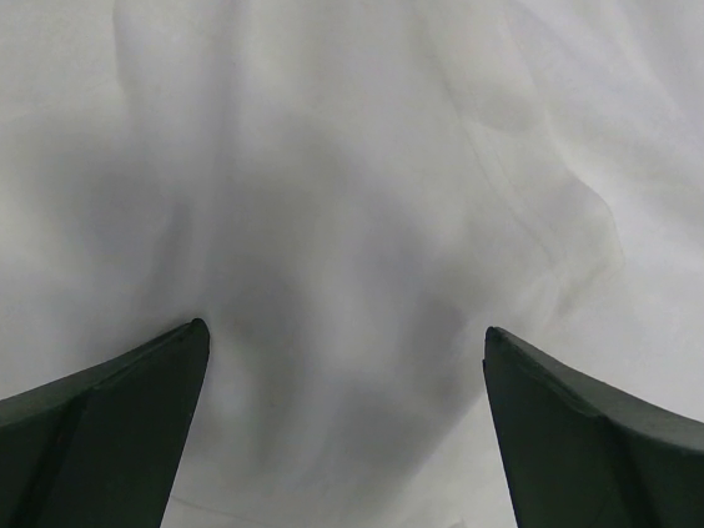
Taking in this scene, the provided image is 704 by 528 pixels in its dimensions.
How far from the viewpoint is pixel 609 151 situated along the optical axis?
0.178 m

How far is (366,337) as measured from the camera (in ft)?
0.527

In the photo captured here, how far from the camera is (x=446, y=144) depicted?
0.508 feet

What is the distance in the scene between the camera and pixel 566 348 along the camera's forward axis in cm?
19.2

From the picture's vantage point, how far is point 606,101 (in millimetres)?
170

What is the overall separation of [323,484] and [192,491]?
4.5cm

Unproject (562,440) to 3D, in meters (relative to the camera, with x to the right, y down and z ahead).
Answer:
(0.039, 0.033, 0.089)

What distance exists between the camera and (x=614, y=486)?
7.0 centimetres

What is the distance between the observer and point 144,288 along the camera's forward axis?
5.42 inches

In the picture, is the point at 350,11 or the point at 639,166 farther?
the point at 639,166

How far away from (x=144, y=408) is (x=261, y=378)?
0.168 feet

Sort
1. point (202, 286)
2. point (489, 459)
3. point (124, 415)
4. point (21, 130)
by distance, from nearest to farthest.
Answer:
1. point (124, 415)
2. point (21, 130)
3. point (202, 286)
4. point (489, 459)

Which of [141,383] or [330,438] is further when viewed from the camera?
[330,438]

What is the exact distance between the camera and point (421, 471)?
0.599 ft

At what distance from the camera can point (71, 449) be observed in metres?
0.083

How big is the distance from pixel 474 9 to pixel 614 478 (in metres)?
0.133

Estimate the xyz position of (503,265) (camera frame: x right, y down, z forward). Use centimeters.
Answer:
(5.3, 0.0, 16.8)

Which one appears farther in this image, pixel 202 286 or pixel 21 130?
pixel 202 286

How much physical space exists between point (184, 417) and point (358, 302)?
0.062 metres

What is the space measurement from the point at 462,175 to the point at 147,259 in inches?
3.90

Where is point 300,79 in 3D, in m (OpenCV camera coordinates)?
(-0.014, -0.051, 0.137)

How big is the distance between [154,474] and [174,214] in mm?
67

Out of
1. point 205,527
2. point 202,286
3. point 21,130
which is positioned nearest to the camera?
point 21,130
